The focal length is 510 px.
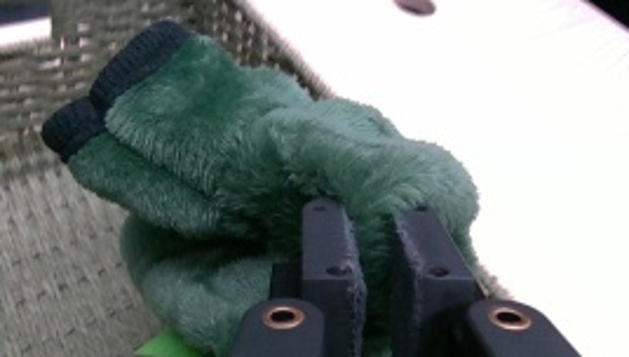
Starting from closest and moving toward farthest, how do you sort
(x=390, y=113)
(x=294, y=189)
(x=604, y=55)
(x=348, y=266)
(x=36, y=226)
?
(x=348, y=266) < (x=294, y=189) < (x=36, y=226) < (x=390, y=113) < (x=604, y=55)

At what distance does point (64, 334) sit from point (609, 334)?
1.088ft

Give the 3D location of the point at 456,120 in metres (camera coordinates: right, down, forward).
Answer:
(0.123, -0.049, 0.442)

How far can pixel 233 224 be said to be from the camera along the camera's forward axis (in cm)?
14.9

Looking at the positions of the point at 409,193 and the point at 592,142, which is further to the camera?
the point at 592,142

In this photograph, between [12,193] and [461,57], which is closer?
[12,193]

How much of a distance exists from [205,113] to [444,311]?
101 mm

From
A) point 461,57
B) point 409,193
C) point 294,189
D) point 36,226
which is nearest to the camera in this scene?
point 409,193

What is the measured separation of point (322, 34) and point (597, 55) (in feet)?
1.053

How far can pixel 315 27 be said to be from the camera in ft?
1.610

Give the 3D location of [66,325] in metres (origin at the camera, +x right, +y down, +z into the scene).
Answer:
(-0.128, 0.076, 0.261)

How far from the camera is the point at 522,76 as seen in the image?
0.512 meters

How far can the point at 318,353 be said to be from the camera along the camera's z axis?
0.062 metres

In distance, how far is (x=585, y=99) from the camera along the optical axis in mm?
509

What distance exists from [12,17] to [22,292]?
1465 millimetres

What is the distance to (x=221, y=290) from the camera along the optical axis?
14.7 centimetres

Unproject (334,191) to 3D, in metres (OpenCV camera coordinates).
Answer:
(0.005, 0.003, 0.122)

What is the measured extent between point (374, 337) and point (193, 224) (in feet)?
0.207

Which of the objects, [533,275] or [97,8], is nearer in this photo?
[97,8]

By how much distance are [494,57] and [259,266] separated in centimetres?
44.8

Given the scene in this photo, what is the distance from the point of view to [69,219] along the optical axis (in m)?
0.300

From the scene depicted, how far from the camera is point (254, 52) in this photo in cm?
28.2

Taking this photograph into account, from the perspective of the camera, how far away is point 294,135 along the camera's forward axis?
136mm
